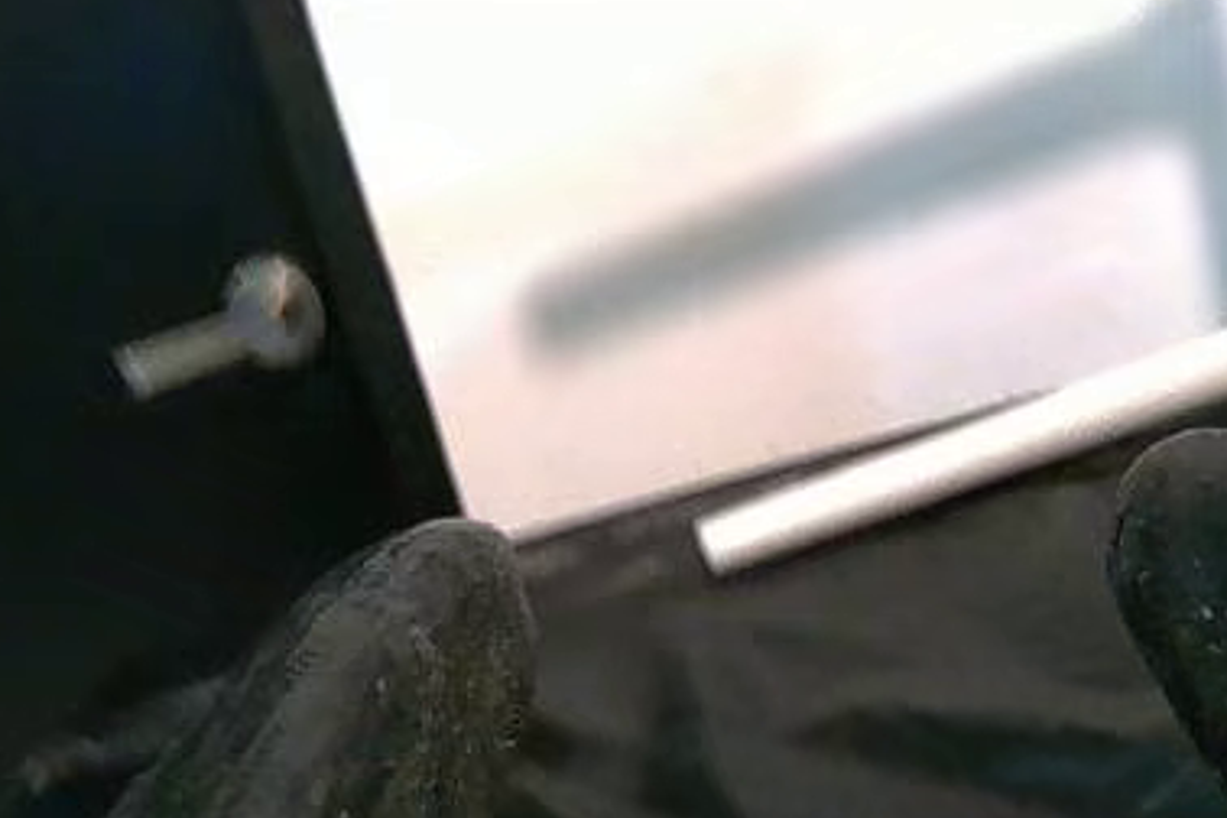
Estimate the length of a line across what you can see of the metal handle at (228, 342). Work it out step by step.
True size ≈ 12.8 cm
Opposite edges: (144, 401), (312, 284)
Size in the image = √((312 − 144)² + (401 − 284)²) = 205 px
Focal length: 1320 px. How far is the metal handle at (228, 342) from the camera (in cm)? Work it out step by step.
Depth = focal length × true size / size in the image = 1320 × 12.8 / 205 = 82.4 cm
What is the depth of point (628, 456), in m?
0.777
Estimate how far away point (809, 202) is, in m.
0.757
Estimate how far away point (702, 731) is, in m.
0.497
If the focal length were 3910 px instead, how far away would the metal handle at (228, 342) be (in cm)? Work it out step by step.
Depth = focal length × true size / size in the image = 3910 × 12.8 / 205 = 244.1 cm
